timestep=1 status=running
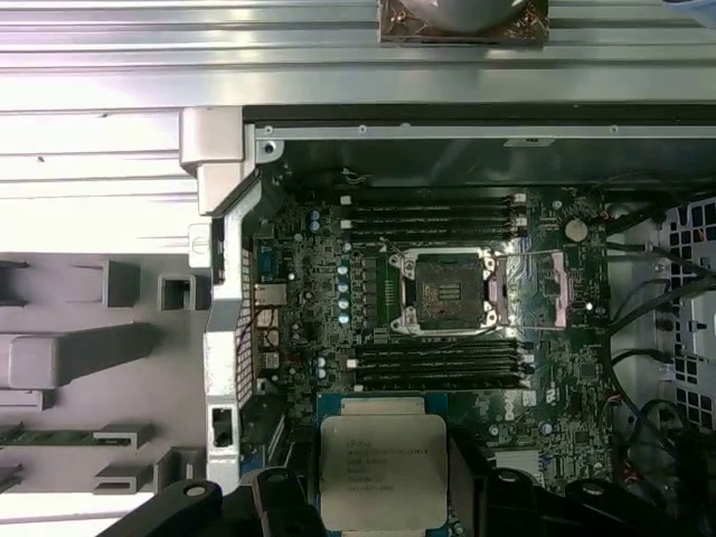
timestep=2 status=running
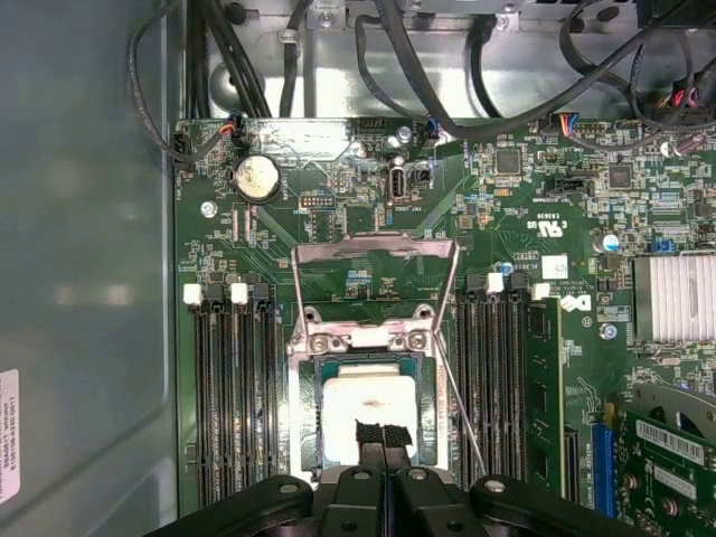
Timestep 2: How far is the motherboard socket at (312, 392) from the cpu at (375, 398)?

About 3.0 cm, straight-line.

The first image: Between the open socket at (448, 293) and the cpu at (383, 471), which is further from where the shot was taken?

It would be the open socket.

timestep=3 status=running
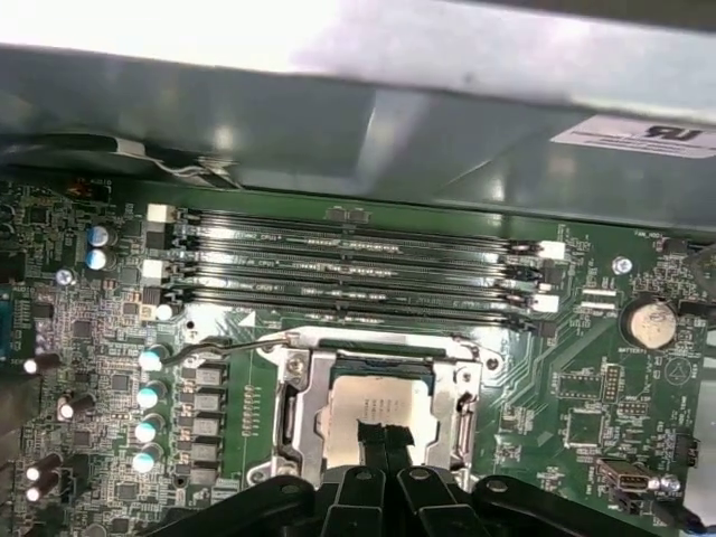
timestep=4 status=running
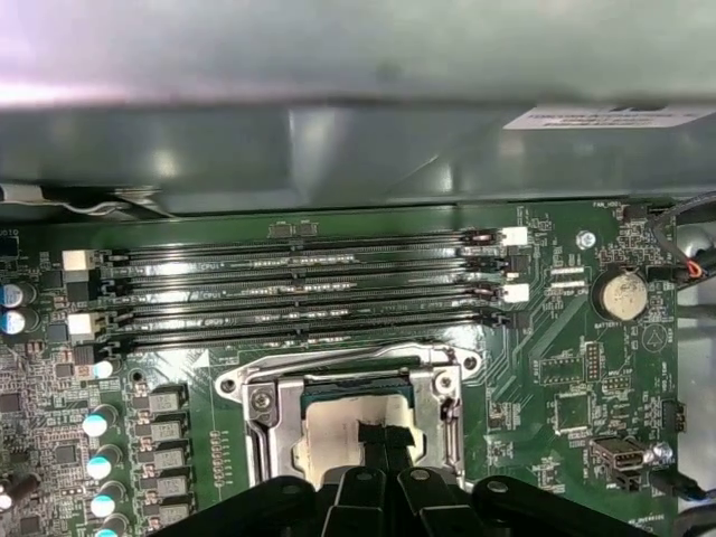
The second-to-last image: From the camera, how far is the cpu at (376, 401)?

It's 18.0 cm away.

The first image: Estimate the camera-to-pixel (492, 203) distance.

About 38.6 cm.

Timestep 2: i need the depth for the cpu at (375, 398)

I'd say 20.8 cm.

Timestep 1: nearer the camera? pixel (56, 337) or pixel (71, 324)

Pixel (56, 337), I think.

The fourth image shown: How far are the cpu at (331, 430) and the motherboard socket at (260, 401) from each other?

That's roughly 2.9 cm.

